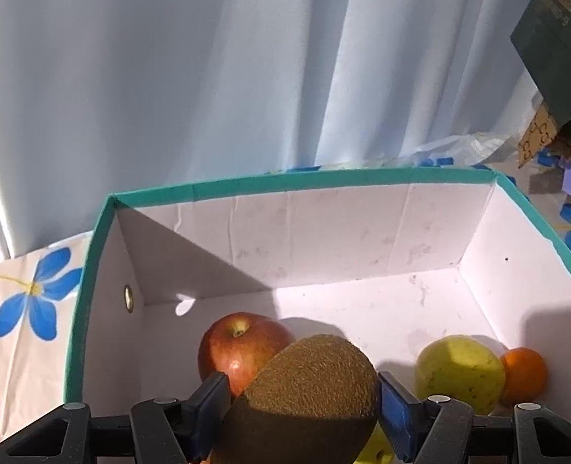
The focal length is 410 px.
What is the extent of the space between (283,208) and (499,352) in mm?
202

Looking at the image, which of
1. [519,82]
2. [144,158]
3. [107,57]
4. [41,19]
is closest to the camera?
[41,19]

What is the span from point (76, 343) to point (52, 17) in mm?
239

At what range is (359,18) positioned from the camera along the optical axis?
367 mm

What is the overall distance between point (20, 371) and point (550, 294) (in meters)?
0.39

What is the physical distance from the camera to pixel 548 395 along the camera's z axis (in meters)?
0.24

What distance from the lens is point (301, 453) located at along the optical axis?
0.10m

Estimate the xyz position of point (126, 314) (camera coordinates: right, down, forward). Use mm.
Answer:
(-107, 53, 260)

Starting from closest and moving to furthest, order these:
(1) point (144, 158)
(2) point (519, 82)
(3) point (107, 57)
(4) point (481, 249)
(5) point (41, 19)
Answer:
1. (5) point (41, 19)
2. (3) point (107, 57)
3. (4) point (481, 249)
4. (1) point (144, 158)
5. (2) point (519, 82)

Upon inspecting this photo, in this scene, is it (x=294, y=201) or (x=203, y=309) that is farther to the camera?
(x=203, y=309)

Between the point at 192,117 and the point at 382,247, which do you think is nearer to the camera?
the point at 382,247

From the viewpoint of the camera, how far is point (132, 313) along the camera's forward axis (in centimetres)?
27.5

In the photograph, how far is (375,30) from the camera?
37.7 cm

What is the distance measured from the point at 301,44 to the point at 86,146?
217 mm

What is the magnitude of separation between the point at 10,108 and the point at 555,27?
0.48 m

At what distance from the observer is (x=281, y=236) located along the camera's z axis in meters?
0.30

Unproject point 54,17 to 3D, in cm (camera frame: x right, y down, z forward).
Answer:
(-17.1, -16.5, 24.3)

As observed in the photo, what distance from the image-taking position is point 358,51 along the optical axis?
39.2cm

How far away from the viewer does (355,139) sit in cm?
46.6

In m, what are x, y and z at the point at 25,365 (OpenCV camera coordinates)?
(-0.203, 0.097, 0.263)

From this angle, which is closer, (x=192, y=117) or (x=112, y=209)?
(x=112, y=209)

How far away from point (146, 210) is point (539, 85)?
0.37 meters

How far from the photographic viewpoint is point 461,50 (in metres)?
0.42
